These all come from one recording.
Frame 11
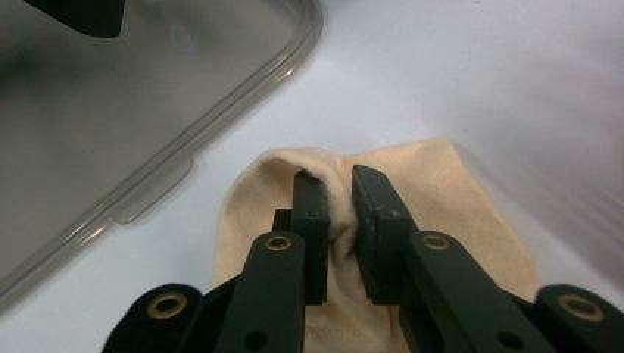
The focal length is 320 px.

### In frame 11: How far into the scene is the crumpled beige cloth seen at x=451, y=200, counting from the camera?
Depth: 0.093 meters.

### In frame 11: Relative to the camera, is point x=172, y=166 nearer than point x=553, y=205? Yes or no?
No.

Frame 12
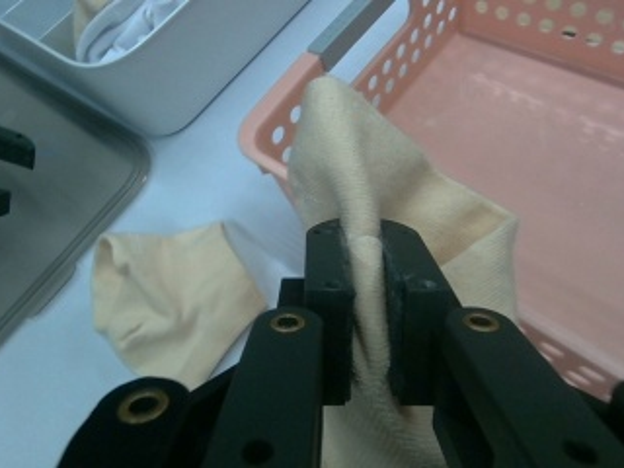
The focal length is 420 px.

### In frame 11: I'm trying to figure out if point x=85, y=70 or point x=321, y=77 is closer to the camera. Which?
Point x=321, y=77 is in front.

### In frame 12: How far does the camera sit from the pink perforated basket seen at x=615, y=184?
0.234 meters, roughly.

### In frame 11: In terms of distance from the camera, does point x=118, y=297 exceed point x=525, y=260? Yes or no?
Yes.

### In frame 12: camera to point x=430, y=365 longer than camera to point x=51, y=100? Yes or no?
No.

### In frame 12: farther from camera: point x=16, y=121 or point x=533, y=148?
Point x=16, y=121.

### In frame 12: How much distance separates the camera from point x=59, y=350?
0.269 meters from the camera.

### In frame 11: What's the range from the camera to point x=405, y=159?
Looks like 0.102 meters.

